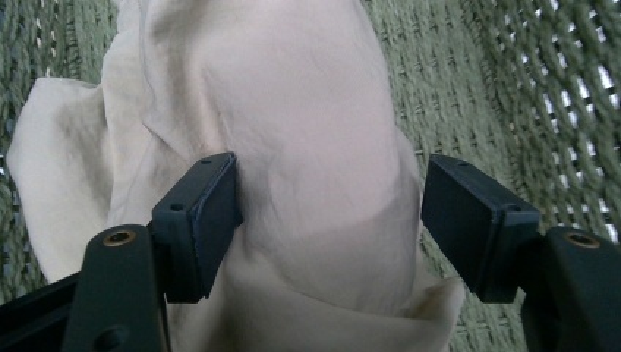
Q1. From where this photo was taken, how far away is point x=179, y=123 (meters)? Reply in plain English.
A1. From the viewpoint of this photo, point x=179, y=123 is 0.107 m away.

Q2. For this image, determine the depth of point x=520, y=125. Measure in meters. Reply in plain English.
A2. Relative to the camera, point x=520, y=125 sits at a depth of 0.172 m.

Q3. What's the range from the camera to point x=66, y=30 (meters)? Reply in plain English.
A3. Seen from the camera, point x=66, y=30 lies at a depth of 0.200 m.

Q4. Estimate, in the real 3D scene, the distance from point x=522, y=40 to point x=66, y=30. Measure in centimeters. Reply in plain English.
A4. Going straight from point x=522, y=40 to point x=66, y=30 covers 26.7 cm.

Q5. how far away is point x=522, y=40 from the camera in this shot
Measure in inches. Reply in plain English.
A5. From the viewpoint of this photo, point x=522, y=40 is 6.4 in away.

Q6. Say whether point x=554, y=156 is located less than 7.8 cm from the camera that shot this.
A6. no

